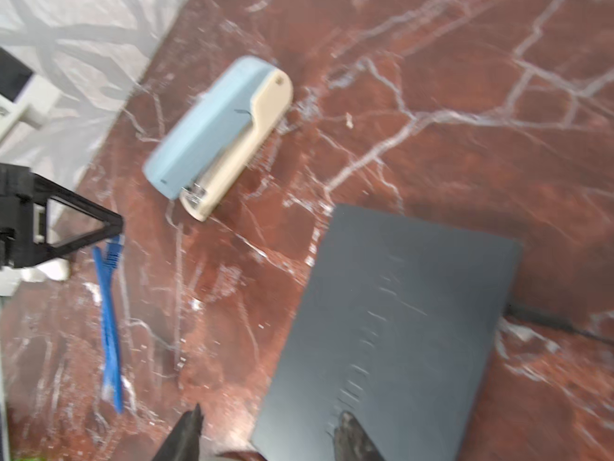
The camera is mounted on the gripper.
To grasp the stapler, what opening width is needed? Something like 68 millimetres.
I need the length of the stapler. Around 142 millimetres long.
